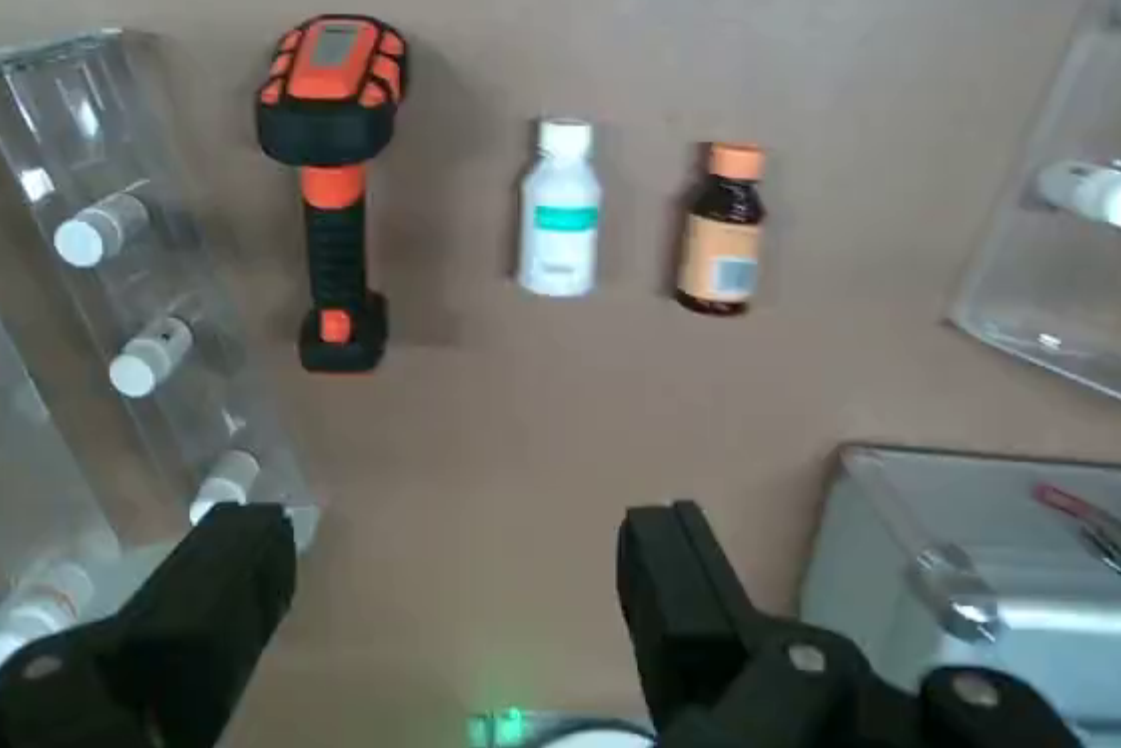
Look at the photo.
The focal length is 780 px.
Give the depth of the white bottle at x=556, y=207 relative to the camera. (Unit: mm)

Roughly 441 millimetres.

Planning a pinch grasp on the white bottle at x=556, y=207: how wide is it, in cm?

Roughly 4.7 centimetres.

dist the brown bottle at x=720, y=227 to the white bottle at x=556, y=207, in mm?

Roughly 96 millimetres.

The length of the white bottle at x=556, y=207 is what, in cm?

Roughly 10.1 centimetres.

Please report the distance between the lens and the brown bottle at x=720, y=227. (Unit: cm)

Roughly 44.8 centimetres.

